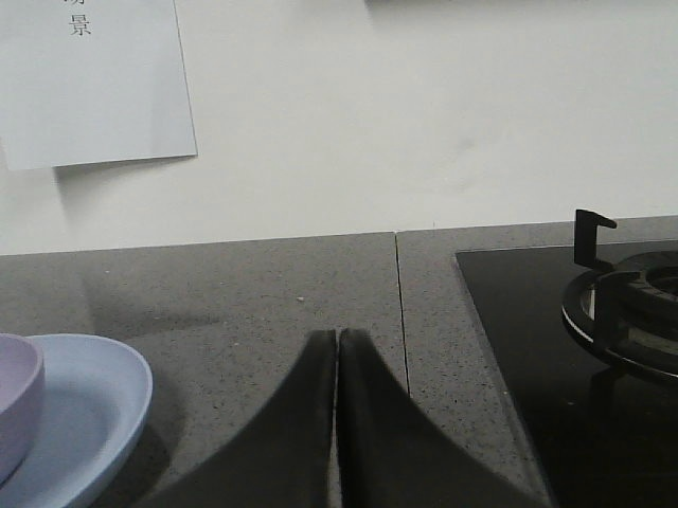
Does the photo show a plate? Yes
